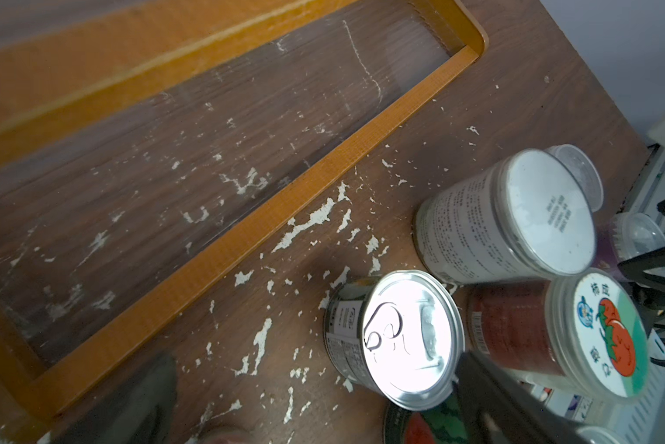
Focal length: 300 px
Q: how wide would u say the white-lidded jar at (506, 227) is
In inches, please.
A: 3.1
